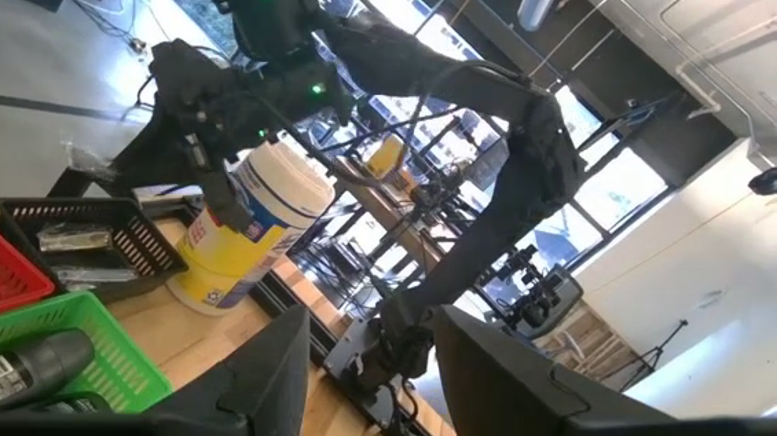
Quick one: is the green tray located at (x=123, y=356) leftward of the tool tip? yes
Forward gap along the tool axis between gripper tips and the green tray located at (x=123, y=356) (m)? 0.210
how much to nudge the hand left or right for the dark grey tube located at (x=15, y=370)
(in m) left: 0.229
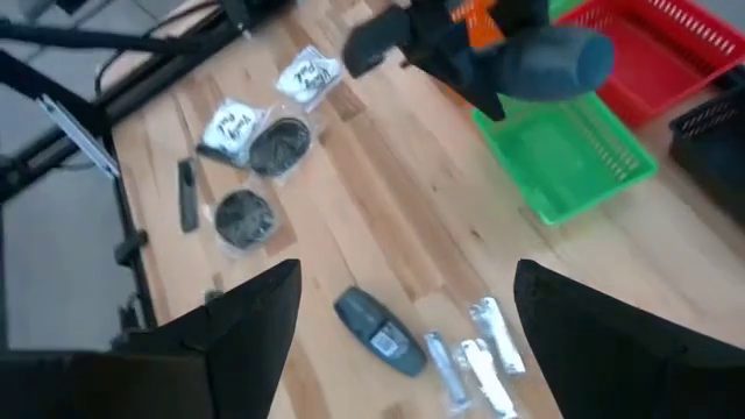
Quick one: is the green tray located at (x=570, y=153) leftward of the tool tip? no
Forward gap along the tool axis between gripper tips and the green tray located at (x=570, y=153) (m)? 0.324
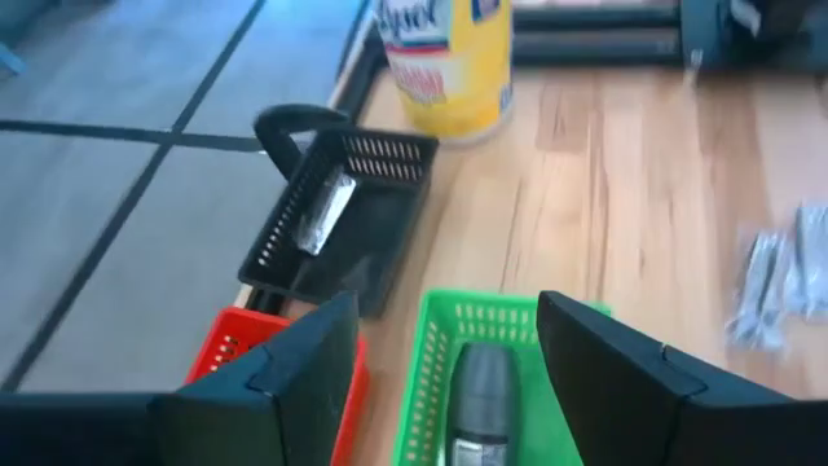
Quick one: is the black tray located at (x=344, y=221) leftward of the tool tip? yes
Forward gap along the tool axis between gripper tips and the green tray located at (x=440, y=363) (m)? 0.141
